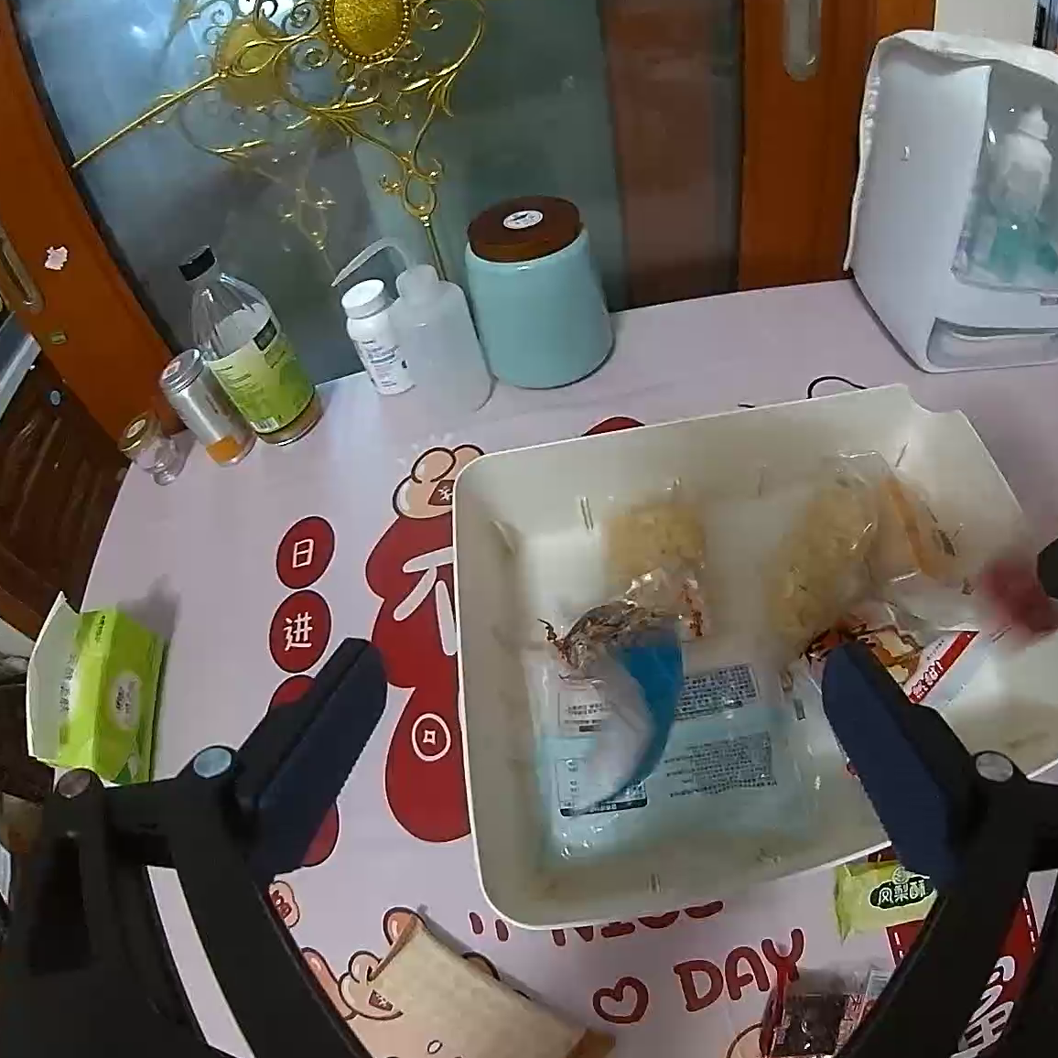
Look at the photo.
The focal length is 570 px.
Distance, the white tray near 527,542 to the teal canister near 537,298?
a: 1.5in
b: 6.9in
c: 3.3in
d: 0.7in
b
How far does the white tray lie from the point of view of this shot?
a: 25.6in
b: 14.6in
b
How wide do my fingers need to spread to hold the teal canister?
a: 8.5in
b: 3.9in
b
Find the distance between the teal canister and the camera.
a: 23.6in
b: 15.5in
b
